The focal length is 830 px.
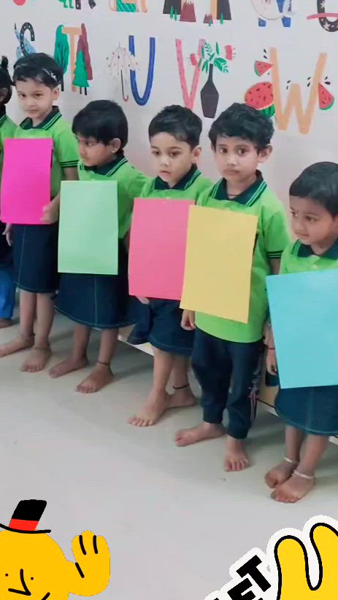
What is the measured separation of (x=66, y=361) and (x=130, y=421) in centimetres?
39

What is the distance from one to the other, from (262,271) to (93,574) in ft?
2.63

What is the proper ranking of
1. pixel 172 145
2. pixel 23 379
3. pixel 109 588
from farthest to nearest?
pixel 23 379
pixel 172 145
pixel 109 588

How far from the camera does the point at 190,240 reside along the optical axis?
6.85ft

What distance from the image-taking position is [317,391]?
1.97m

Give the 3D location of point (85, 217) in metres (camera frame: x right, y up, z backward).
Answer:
(-0.24, 0.24, -2.35)

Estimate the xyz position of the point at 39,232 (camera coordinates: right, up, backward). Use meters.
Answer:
(-0.41, 0.21, -2.58)

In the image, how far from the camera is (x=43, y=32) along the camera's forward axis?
291 cm

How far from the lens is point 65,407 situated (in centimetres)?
248

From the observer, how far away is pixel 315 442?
6.71 ft

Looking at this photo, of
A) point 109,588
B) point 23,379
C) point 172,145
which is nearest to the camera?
point 109,588

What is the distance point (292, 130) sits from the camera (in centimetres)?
226

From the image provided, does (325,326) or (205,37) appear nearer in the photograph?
(325,326)

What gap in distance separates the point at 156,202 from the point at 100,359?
649 mm

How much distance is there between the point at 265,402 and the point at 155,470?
346mm

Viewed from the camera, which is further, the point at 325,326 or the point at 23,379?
the point at 23,379

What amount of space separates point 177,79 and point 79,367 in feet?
3.19

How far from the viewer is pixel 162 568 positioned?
1.83 meters

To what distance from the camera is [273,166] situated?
235 centimetres

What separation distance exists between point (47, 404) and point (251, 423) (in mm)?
653

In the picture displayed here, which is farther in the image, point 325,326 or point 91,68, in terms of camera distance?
point 91,68

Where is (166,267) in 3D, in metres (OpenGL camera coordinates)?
(-0.01, 0.09, -2.23)

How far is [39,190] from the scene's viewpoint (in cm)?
252
